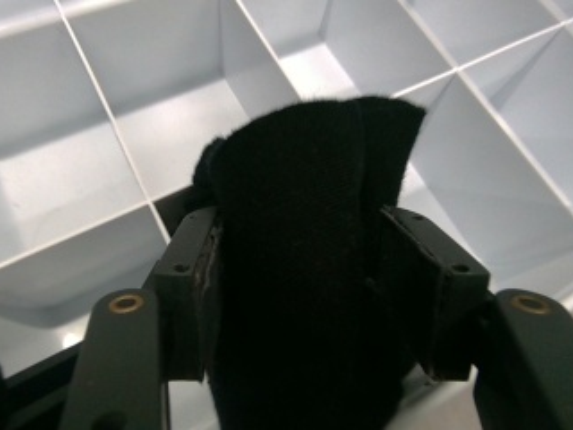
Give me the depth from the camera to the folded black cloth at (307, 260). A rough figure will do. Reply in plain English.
The folded black cloth at (307, 260) has a depth from the camera of 8 centimeters.
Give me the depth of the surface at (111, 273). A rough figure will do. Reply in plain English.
The surface at (111, 273) has a depth from the camera of 14 centimeters.
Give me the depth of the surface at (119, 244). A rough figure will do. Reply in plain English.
The surface at (119, 244) has a depth from the camera of 12 centimeters.
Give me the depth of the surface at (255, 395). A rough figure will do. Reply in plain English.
The surface at (255, 395) has a depth from the camera of 9 centimeters.
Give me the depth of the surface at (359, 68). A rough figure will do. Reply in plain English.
The surface at (359, 68) has a depth from the camera of 20 centimeters.
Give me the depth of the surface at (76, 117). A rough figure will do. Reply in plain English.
The surface at (76, 117) has a depth from the camera of 17 centimeters.
